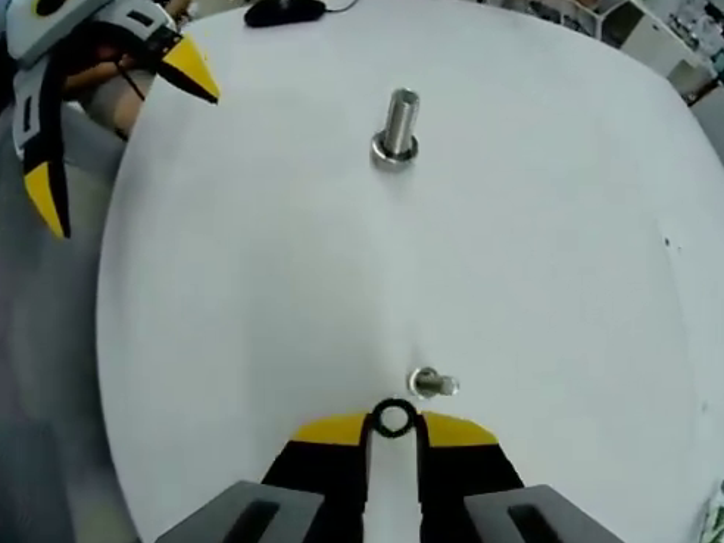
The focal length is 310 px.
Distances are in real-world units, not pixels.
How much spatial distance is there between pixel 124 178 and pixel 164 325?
0.159 metres

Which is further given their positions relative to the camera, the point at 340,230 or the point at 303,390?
the point at 340,230

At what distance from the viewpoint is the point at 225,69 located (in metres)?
0.272

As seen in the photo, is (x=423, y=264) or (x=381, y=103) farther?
(x=381, y=103)

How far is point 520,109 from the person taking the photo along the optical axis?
268mm

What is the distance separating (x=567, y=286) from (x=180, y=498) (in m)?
0.335

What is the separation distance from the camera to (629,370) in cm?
18.8

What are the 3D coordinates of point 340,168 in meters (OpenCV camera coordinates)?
(-0.017, -0.079, 0.230)

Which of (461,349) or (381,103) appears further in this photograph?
(381,103)

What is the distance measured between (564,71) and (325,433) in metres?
0.511

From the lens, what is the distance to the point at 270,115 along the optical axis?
24.7cm

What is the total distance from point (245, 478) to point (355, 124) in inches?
11.08

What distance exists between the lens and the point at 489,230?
22.0 cm

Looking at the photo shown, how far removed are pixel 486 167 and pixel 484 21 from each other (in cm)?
32.7

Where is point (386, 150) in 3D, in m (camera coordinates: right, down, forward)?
(0.017, -0.089, 0.218)

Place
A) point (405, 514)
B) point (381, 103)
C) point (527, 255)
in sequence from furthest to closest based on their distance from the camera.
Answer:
point (381, 103) → point (527, 255) → point (405, 514)

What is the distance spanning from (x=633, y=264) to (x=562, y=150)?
13.6cm

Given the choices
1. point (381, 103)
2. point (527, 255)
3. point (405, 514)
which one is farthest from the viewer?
point (381, 103)

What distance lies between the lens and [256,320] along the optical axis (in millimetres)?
193

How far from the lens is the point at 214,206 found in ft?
0.713

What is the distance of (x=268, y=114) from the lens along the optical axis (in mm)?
248

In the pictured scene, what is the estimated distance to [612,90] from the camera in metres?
0.321

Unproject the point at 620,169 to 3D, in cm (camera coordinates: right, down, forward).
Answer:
(29.8, -12.3, 25.8)
